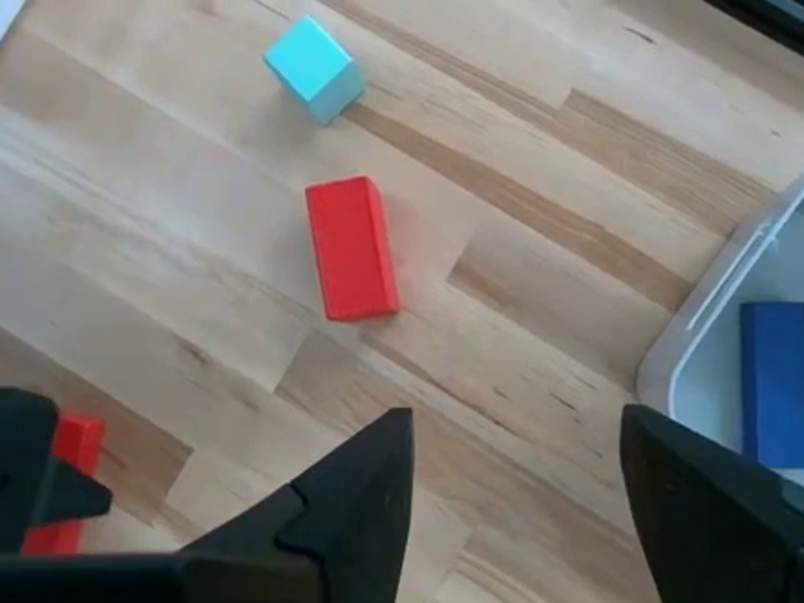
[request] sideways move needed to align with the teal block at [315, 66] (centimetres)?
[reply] That's 8.0 cm left.
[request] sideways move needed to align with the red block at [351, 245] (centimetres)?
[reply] That's 6.3 cm left.
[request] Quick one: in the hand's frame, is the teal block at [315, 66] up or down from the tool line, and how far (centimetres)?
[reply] Go 7.3 cm up.
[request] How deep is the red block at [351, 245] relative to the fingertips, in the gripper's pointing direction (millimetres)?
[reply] Around 162 mm to go.
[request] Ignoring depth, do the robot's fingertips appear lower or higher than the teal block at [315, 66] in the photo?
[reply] The robot's fingertips are lower in the photo.
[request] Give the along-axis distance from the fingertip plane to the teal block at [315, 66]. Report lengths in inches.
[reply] Approximately 7.6 in.
